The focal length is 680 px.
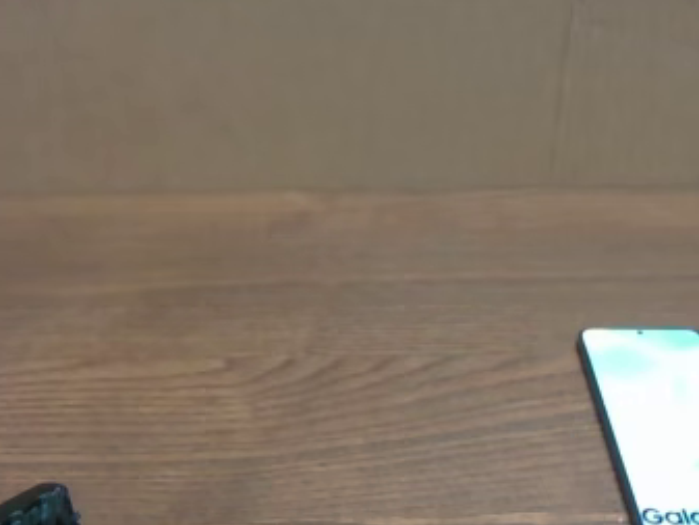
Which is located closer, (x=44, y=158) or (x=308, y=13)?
(x=308, y=13)

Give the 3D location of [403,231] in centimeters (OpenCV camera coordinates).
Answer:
(4.4, -2.5, 54.4)

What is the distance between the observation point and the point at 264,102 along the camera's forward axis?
59.5cm

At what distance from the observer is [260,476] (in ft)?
1.06

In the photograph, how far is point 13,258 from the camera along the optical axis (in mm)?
531

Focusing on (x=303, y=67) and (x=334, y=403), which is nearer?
(x=334, y=403)

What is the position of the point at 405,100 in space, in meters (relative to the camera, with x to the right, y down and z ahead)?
(0.050, -0.140, 0.587)

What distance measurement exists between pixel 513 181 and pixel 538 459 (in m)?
0.35

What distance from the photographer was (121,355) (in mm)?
415

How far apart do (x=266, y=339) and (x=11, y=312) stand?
0.18 m

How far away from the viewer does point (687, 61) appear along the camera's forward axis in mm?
559

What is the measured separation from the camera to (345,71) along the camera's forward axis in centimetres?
57.9

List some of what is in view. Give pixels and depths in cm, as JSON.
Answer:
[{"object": "cardboard wall", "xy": [364, 52], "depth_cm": 57.1}]

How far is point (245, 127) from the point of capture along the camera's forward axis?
0.61 metres

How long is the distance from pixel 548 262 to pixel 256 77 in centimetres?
29.1

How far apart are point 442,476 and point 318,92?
1.231 ft

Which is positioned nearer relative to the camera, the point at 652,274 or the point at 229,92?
the point at 652,274

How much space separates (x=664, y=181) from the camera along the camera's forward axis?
60.8cm
